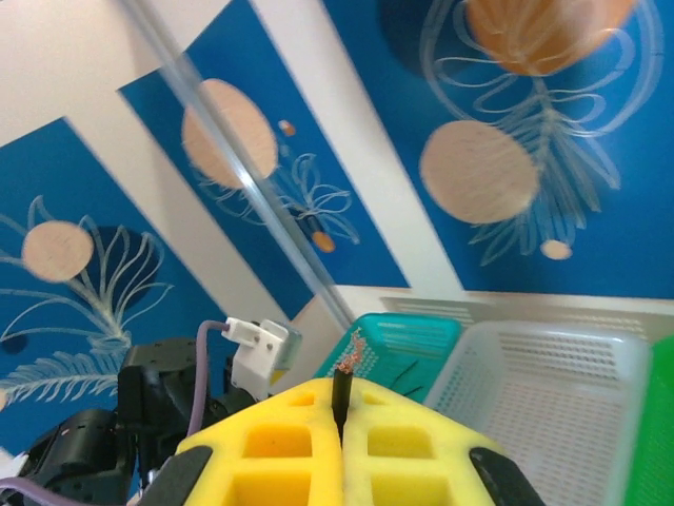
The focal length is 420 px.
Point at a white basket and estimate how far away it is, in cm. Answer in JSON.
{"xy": [553, 392], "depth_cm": 64.4}
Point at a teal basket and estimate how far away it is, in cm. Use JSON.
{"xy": [408, 347], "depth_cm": 87.0}
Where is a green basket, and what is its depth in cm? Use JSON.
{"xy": [651, 480], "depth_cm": 43.6}
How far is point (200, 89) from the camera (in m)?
0.853
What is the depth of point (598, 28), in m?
0.400
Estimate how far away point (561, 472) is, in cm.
54.8
